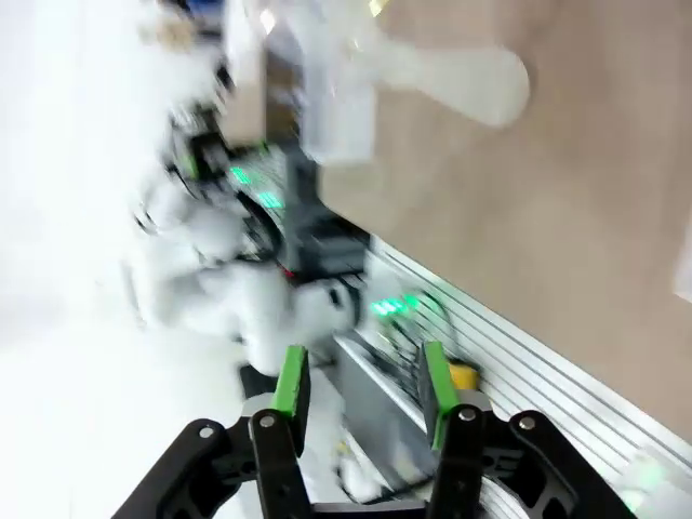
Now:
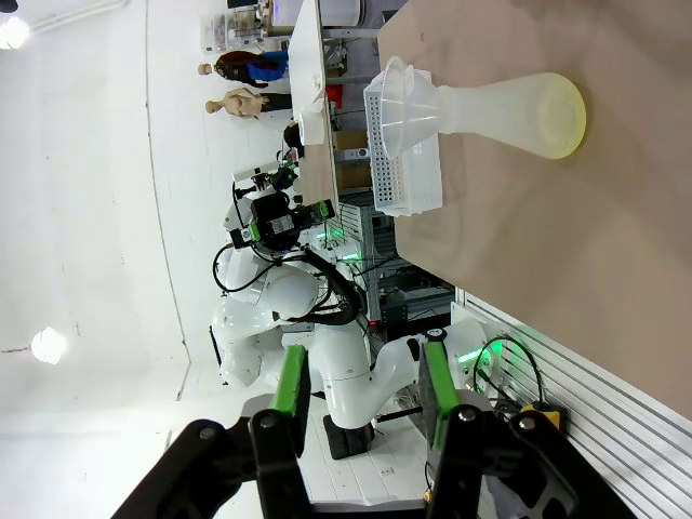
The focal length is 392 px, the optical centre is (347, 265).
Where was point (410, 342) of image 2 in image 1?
[331, 292]
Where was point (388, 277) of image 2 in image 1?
[304, 224]
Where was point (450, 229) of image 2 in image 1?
[378, 182]
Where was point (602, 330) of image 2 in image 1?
[523, 292]
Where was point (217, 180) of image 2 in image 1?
[143, 115]
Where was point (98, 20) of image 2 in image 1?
out of view
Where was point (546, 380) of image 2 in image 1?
[462, 337]
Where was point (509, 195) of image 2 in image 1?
[443, 155]
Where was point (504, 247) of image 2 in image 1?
[432, 204]
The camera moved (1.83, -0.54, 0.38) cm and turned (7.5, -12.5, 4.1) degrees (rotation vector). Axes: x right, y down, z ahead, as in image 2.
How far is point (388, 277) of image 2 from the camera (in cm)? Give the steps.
In image 1: (304, 224)
Lens distortion: small
Corrected for the turn = (304, 224) rotated by (-7.5, 12.5, -4.1) degrees = (389, 276)
Parallax in x = 389 - 388 = 1 px, too small to triangulate
Depth by eye ≈ 206.0 cm
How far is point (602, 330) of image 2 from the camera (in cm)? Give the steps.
In image 1: (523, 292)
Lens distortion: too large to triangulate
Depth by eye ≈ 38.3 cm
